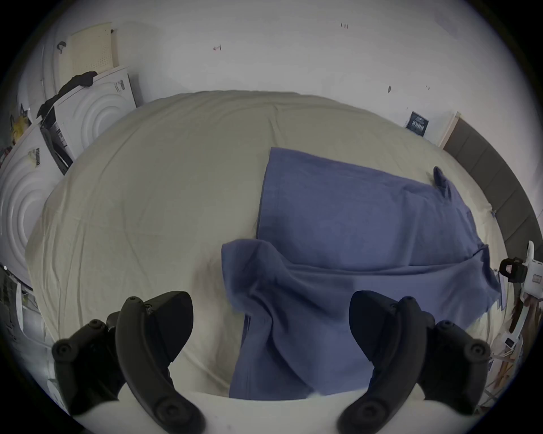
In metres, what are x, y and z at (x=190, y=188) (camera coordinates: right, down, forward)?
(-0.120, -0.043, 0.216)

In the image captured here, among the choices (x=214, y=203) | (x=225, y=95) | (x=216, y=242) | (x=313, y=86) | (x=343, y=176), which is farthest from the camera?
(x=313, y=86)

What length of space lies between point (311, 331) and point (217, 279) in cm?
10.5

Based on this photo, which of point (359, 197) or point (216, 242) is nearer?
point (216, 242)

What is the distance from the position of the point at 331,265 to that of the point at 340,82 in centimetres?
95.2

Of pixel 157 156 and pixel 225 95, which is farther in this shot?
pixel 225 95

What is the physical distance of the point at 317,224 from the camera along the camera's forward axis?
0.637ft

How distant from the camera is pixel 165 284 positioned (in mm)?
140

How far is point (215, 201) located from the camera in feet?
0.673

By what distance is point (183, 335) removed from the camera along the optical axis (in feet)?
0.217

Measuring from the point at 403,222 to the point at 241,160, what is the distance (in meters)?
0.291

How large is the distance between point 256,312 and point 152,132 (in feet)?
1.673

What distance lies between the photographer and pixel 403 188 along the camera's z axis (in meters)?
0.256

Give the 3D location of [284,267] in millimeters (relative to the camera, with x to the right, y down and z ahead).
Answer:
(11, 46, 144)

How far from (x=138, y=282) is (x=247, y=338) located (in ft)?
0.454

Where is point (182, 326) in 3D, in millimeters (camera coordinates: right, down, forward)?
(-51, 62, 69)

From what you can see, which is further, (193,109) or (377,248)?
(193,109)

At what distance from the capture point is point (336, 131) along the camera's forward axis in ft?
1.190

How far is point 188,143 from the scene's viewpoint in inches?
11.45

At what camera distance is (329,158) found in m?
0.281

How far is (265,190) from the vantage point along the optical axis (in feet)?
0.718

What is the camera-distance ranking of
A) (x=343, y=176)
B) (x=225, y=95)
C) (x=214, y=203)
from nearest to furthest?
(x=214, y=203) < (x=343, y=176) < (x=225, y=95)

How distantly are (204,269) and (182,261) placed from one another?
2.9 centimetres
